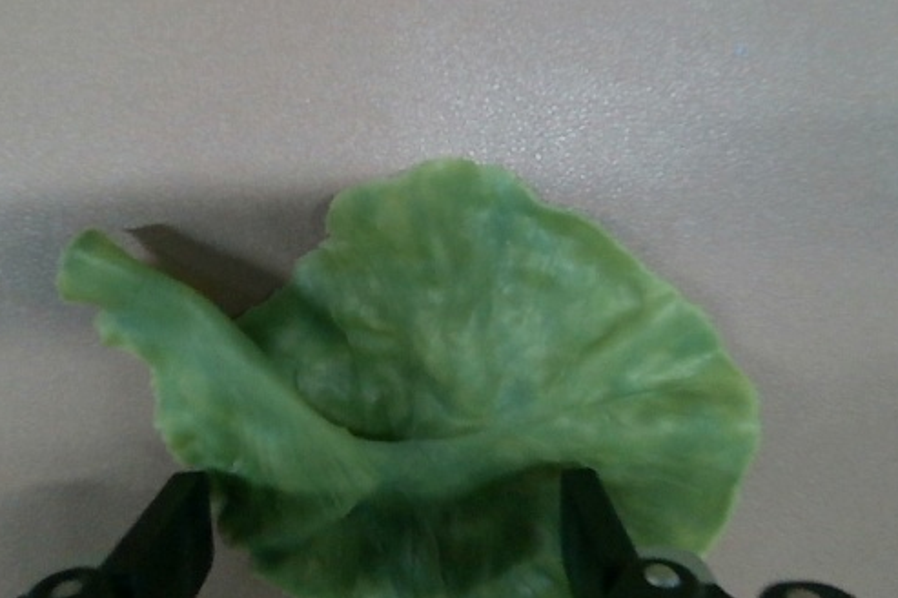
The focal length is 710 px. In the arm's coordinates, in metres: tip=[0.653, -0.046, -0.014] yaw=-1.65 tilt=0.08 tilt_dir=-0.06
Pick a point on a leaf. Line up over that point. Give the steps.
Leaf: at (428, 403)
Where the gripper would land: (385, 489)
Error right in the image ≈ 0.010 m
Error up in the image ≈ 0.025 m
Image right, in the arm's axes = (cos(yaw), sin(yaw)) = (cos(-1.65), sin(-1.65)) = (-0.079, -0.997)
Image up, in the arm's axes = (-sin(yaw), cos(yaw)) = (0.997, -0.079)
Move = error right × image right + error up × image up = 0.010 × (-0.079, -0.997) + 0.025 × (0.997, -0.079) = (0.024, -0.012) m
Goal = tip + move = (0.653, -0.046) + (0.024, -0.012) = (0.677, -0.058) m
Distance to move = √(0.024² + (-0.012)²) = 0.027 m
Already lined up (within 0.02 m)? 0.027 ≥ 0.02, so no
